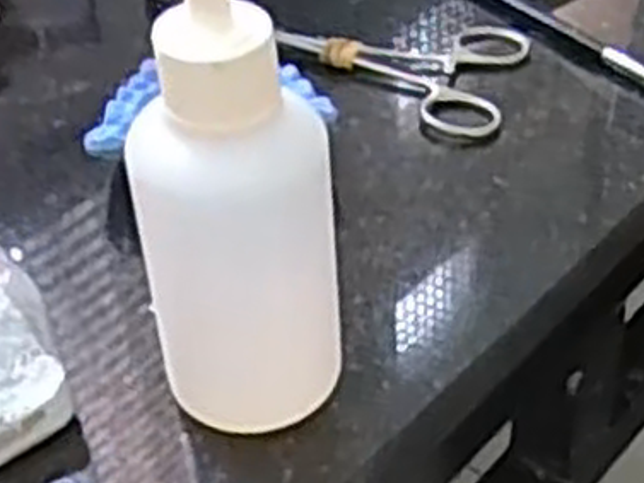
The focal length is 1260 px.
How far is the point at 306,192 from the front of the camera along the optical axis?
1.026ft

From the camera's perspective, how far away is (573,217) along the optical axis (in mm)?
409

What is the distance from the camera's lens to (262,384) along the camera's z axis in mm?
329

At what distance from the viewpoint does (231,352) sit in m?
0.325

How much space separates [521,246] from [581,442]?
12.6 cm

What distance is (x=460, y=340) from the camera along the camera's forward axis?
37.0 centimetres

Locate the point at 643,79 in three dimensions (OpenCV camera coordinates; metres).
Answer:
(0.120, -0.061, 0.465)

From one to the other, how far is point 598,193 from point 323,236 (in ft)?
0.430

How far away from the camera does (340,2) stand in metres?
0.518

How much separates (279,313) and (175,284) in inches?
1.04

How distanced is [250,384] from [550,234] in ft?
0.407

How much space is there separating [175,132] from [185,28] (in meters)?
0.026

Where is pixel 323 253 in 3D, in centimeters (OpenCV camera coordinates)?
(0.1, 0.3, 32.8)

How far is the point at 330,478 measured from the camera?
334mm

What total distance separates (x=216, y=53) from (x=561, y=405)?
9.53 inches

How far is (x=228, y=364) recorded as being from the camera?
12.88 inches

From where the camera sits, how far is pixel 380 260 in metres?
0.399

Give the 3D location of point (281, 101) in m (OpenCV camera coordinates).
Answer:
(-0.009, -0.033, 0.301)
